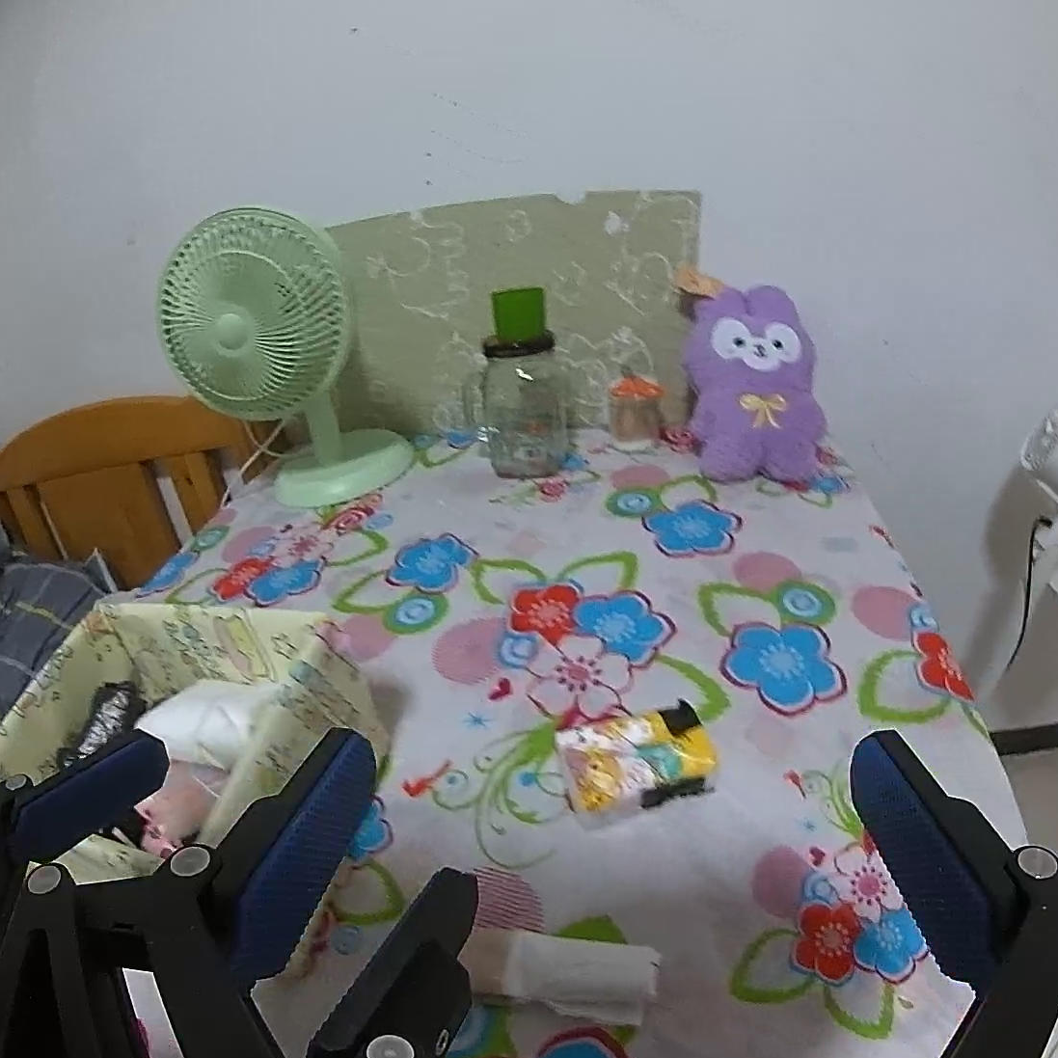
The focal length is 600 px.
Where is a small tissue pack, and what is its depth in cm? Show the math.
Pixel: (637, 760)
Edge pixels: (565, 779), (710, 741)
Size in the image = √((710 − 565)² + (779 − 741)²) = 150 px
True size ≈ 7.5 cm
Depth = focal length × true size ÷ size in the image = 600 × 7.5 ÷ 150 = 30.0 cm
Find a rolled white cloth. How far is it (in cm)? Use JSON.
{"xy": [563, 968], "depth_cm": 20.3}
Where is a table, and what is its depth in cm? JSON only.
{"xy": [713, 882], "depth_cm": 24.7}
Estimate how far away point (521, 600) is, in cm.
43.3
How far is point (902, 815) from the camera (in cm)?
8.7
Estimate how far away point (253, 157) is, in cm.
51.2
